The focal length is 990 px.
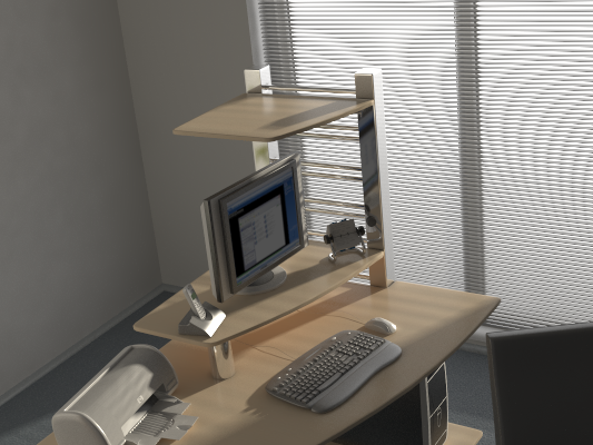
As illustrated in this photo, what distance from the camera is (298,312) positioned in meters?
3.67

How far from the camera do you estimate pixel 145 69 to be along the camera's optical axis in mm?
5112

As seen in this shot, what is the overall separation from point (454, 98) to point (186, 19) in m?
1.40

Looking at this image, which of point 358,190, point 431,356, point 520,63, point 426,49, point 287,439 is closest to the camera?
point 287,439

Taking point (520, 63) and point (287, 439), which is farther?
point (520, 63)

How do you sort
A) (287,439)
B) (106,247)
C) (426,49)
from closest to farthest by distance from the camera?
(287,439) < (426,49) < (106,247)

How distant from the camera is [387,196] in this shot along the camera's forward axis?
369 cm

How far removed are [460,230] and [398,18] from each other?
1009mm

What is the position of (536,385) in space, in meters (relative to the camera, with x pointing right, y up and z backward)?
(0.65, -0.45, -2.76)

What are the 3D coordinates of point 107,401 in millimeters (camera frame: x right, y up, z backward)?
(-568, -537, -2935)

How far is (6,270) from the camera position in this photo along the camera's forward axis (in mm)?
4586

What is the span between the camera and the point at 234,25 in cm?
472

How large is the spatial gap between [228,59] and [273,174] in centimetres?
153

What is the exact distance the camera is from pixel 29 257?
4.71m

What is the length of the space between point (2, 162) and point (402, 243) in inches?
75.9

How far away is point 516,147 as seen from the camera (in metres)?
4.31

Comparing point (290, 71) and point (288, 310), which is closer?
point (288, 310)

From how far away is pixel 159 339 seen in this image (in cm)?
509

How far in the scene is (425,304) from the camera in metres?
3.64

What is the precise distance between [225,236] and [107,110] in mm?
2034

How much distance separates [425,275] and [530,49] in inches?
48.5

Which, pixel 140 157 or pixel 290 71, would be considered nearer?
pixel 290 71

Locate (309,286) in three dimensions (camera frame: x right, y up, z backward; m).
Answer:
(0.05, -0.23, -3.50)
